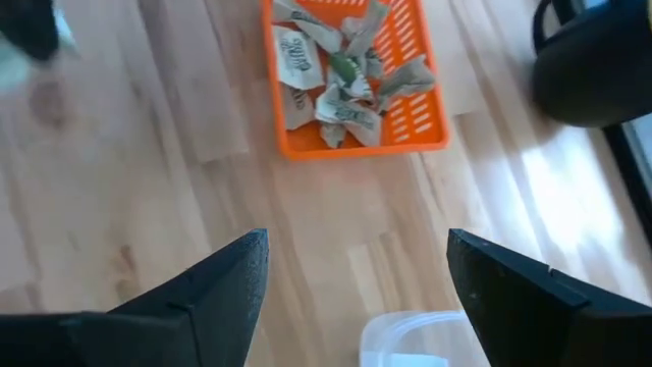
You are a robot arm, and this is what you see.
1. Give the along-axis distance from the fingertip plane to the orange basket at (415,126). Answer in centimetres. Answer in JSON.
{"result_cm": 14.4}
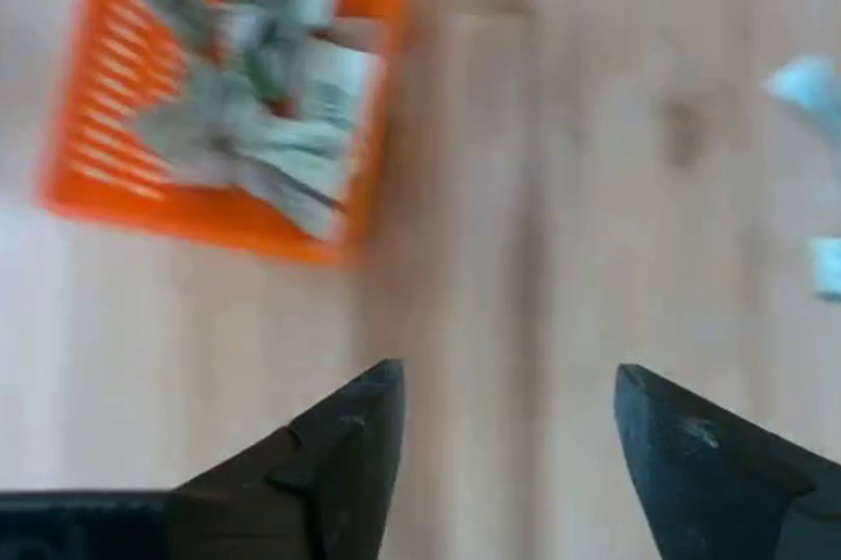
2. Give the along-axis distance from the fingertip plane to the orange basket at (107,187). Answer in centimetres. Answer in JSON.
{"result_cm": 11.0}
